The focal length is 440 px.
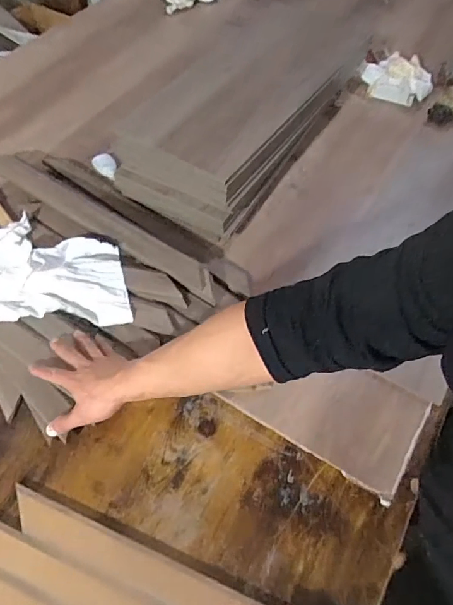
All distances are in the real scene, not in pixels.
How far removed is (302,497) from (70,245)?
1.779ft

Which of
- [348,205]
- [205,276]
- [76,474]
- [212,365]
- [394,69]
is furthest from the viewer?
[394,69]

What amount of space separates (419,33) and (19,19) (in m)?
1.980

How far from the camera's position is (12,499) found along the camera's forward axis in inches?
22.68

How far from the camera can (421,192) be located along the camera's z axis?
0.850 metres

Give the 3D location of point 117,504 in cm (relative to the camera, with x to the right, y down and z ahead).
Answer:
(-14.1, 26.0, 56.7)

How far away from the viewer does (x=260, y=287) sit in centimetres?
80.9

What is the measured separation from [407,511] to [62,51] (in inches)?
53.12

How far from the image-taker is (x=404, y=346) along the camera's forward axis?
0.355 meters

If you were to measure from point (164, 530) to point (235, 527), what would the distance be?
0.089 m

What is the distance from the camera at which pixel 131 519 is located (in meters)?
0.558

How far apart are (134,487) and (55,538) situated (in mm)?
109

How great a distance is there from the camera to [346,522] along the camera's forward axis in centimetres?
54.6

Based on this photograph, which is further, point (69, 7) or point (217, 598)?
point (69, 7)

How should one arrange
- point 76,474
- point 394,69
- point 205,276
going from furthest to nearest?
point 394,69 → point 205,276 → point 76,474

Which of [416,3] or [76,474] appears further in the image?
[416,3]

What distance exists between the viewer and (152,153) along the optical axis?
0.731 metres

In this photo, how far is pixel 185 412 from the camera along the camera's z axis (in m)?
0.642

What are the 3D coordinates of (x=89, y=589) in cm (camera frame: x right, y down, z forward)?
(-16.1, 33.8, 51.8)

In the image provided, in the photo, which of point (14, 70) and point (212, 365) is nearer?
point (212, 365)

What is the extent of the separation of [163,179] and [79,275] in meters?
0.218

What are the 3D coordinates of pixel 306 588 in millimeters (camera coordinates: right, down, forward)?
(94, 335, 515)

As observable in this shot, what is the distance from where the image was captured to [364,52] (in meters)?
0.953
